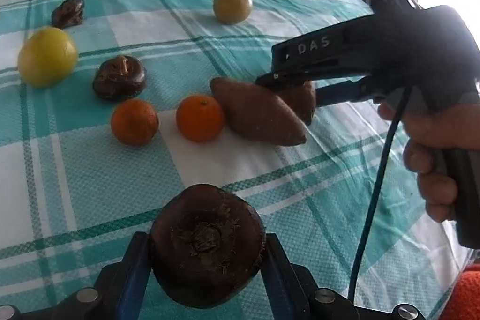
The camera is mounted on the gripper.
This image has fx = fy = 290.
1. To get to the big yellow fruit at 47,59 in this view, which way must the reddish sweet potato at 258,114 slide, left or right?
Left.
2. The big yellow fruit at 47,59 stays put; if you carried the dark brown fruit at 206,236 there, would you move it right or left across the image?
Left.
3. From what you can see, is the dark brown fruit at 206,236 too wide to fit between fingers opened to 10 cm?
No.
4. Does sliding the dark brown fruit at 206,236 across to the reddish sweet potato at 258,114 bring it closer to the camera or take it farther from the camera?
Farther.
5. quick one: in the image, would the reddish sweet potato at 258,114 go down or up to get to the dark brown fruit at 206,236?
Down.
